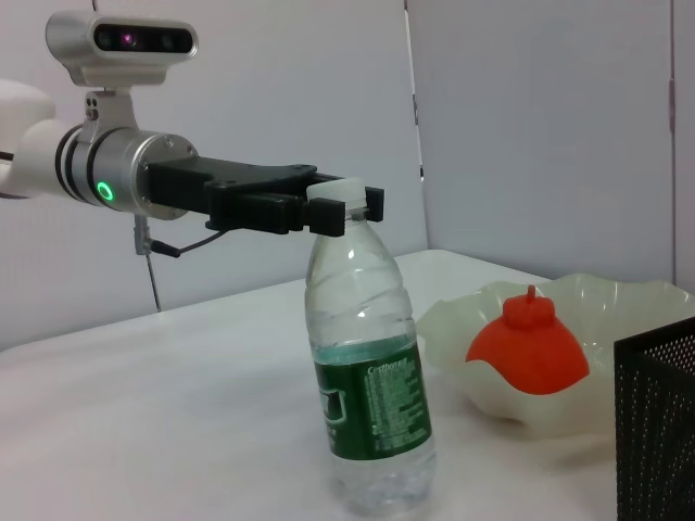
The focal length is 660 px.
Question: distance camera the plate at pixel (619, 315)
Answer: Looks like 21.3 inches.

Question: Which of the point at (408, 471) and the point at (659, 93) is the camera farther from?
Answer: The point at (659, 93).

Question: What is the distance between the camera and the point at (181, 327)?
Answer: Somewhere near 30.1 inches.

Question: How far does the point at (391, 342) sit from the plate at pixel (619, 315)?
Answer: Roughly 10.2 inches.

